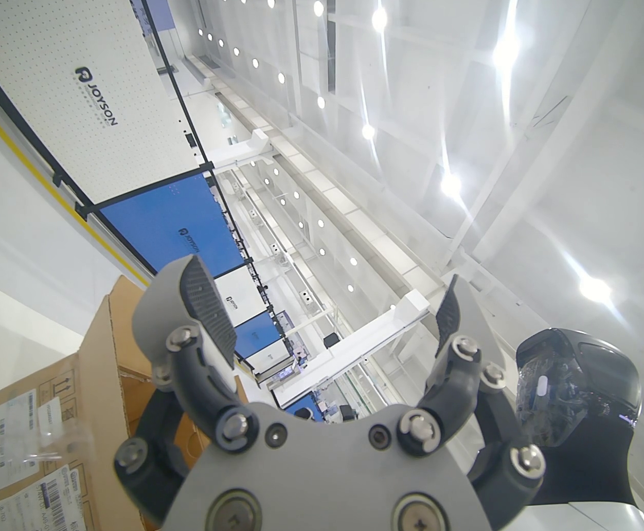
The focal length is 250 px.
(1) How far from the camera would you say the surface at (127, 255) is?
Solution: The surface at (127, 255) sits about 2391 millimetres away.
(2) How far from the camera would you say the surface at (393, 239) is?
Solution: The surface at (393, 239) sits about 6249 millimetres away.
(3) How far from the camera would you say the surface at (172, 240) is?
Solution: The surface at (172, 240) sits about 2534 millimetres away.
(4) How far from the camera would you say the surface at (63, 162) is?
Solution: The surface at (63, 162) sits about 1669 millimetres away.
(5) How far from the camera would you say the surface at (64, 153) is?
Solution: The surface at (64, 153) sits about 1641 millimetres away.
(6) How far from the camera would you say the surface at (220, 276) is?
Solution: The surface at (220, 276) sits about 3240 millimetres away.
